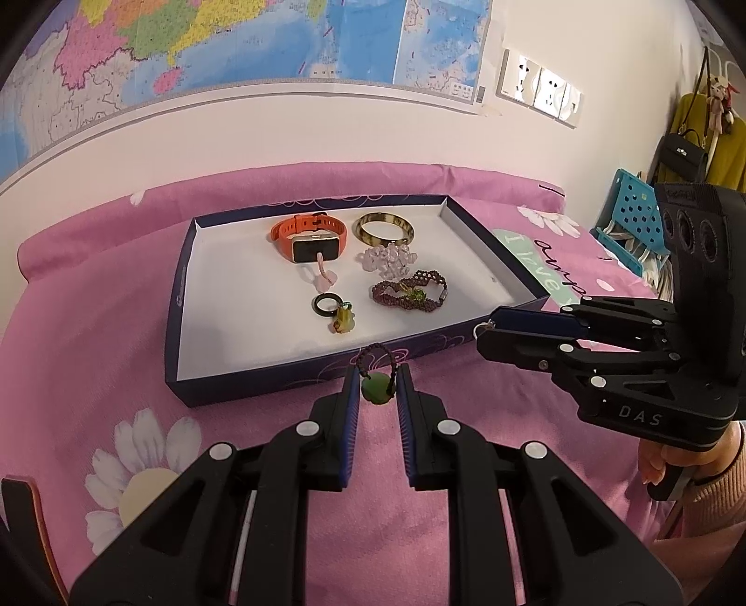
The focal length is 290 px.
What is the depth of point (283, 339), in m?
0.191
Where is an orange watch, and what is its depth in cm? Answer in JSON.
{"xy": [301, 249], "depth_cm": 24.0}
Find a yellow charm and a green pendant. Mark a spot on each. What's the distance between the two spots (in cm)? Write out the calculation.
Yellow charm: at (345, 318), depth ≈ 19.7 cm
Green pendant: at (374, 388), depth ≈ 11.9 cm
Difference across the image ≈ 3.2 cm
Depth difference = 19.7 − 11.9 = 7.8 cm
Total distance = √(difference across the image² + depth difference²) = √(3.2² + 7.8²) = 8.4 cm
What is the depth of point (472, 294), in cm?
25.5
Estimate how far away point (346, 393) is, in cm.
9.9
